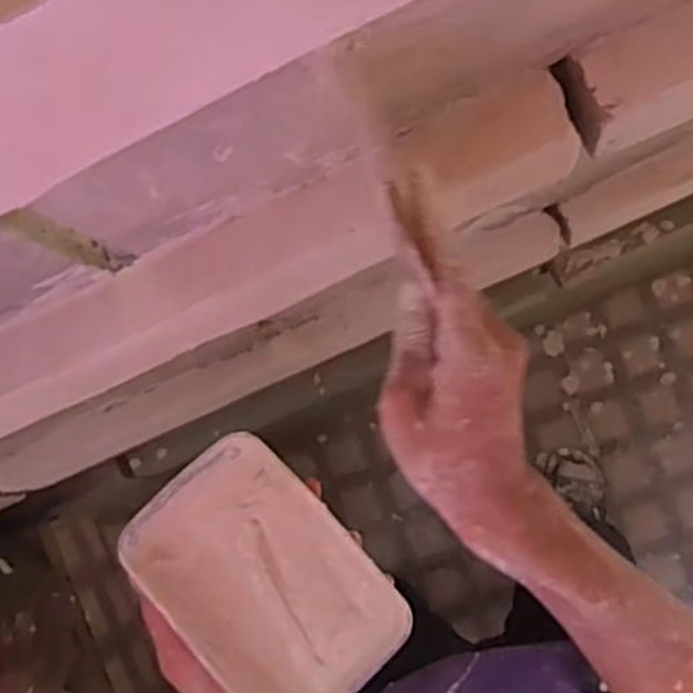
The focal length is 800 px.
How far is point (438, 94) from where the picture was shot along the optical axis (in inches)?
18.09

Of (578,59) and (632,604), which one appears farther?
(578,59)

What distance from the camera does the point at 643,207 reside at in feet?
2.50

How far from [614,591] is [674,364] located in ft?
3.90

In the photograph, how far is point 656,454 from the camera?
4.776ft

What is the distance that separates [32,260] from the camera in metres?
0.45

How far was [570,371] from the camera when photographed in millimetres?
1500

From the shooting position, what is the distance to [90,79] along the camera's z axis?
249 mm

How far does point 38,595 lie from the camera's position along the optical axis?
94.1 centimetres

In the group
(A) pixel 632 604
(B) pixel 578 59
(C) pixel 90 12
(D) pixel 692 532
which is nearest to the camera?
(C) pixel 90 12

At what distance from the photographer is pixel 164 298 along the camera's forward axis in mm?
508

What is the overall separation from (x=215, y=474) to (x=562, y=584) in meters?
0.24

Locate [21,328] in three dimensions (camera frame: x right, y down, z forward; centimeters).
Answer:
(-19.8, -1.0, 50.9)

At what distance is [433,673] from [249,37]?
49.0 centimetres

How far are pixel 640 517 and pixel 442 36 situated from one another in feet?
4.11

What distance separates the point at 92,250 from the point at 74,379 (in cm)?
8.4

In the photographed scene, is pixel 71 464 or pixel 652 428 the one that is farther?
pixel 652 428

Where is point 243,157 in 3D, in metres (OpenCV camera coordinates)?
(-0.053, -0.099, 0.430)

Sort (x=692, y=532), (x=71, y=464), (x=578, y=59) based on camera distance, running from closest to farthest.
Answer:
1. (x=578, y=59)
2. (x=71, y=464)
3. (x=692, y=532)

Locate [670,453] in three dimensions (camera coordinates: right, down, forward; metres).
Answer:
(0.606, 0.199, 1.450)

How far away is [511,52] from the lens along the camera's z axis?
43.9 centimetres

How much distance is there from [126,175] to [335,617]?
0.948 feet

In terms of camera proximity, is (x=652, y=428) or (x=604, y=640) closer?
(x=604, y=640)
